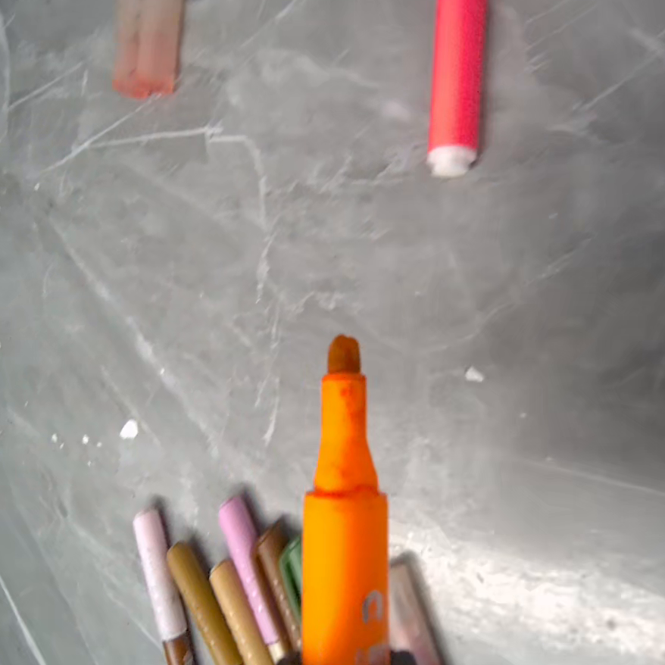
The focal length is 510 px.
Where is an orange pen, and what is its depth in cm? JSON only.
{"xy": [343, 528], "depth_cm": 8.1}
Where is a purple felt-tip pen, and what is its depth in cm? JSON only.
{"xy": [409, 629], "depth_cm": 18.5}
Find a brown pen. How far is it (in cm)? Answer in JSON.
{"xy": [182, 560], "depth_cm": 23.5}
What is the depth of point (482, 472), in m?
0.177
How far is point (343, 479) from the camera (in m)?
0.083
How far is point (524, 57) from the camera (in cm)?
15.9
